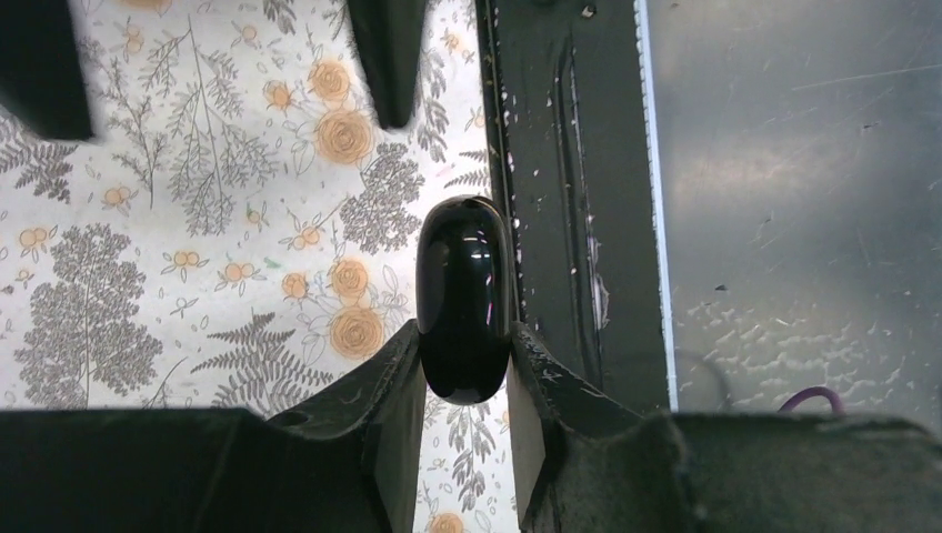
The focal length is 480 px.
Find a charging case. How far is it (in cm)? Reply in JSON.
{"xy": [464, 278], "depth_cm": 11.2}
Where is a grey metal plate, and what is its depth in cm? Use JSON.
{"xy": [800, 223], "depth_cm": 42.4}
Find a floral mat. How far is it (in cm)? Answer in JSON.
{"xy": [167, 223], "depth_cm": 33.6}
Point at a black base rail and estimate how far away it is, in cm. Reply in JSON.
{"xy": [555, 167], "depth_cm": 38.4}
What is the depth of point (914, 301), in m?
0.450
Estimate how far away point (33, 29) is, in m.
0.092
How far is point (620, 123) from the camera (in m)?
0.389
